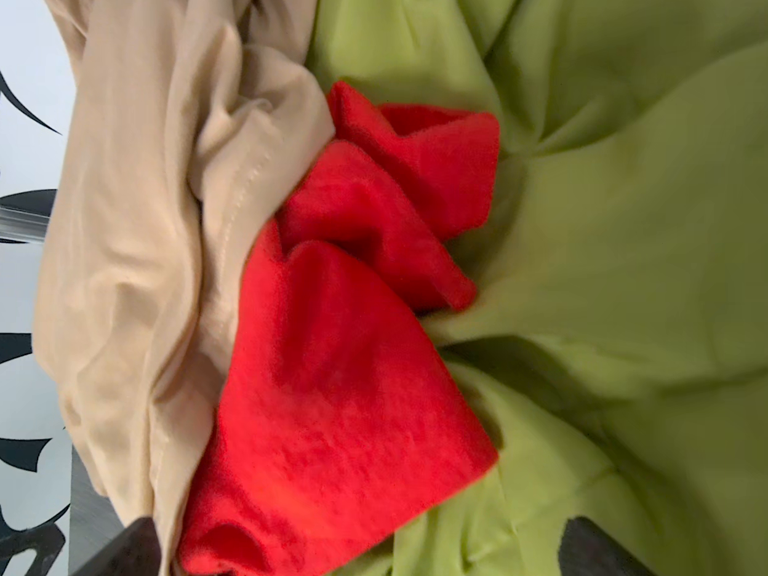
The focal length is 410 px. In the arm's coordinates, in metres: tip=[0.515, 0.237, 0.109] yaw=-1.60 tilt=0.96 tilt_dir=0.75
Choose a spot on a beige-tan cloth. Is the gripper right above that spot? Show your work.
Beige-tan cloth: at (203, 124)
Where the gripper would land: (446, 502)
Offset right in the image ≈ -0.061 m
Offset up in the image ≈ 0.115 m
Image right, in the arm's axes = (cos(yaw), sin(yaw)) = (cos(-1.60), sin(-1.60)) = (-0.029, -1.000)
Image up, in the arm's axes = (-sin(yaw), cos(yaw)) = (1.000, -0.029)
Move = offset right × image right + offset up × image up = -0.061 × (-0.029, -1.000) + 0.115 × (1.000, -0.029) = (0.117, 0.058) m
Target = tip + move = (0.515, 0.237) + (0.117, 0.058) = (0.632, 0.295) m
Distance to move = √(0.117² + 0.058²) = 0.131 m
Lined up (within 0.02 m)? 0.131 ≥ 0.02, so no
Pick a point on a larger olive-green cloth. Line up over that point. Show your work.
Larger olive-green cloth: at (712, 357)
Where the gripper would land: (446, 502)
Offset right in the image ≈ 0.062 m
Offset up in the image ≈ 0.038 m
Image right, in the arm's axes = (cos(yaw), sin(yaw)) = (cos(-1.60), sin(-1.60)) = (-0.029, -1.000)
Image up, in the arm's axes = (-sin(yaw), cos(yaw)) = (1.000, -0.029)
Move = offset right × image right + offset up × image up = 0.062 × (-0.029, -1.000) + 0.038 × (1.000, -0.029) = (0.036, -0.063) m
Target = tip + move = (0.515, 0.237) + (0.036, -0.063) = (0.551, 0.174) m
Distance to move = √(0.036² + (-0.063)²) = 0.073 m
Lined up to begin with (within 0.02 m)? 0.073 ≥ 0.02, so no
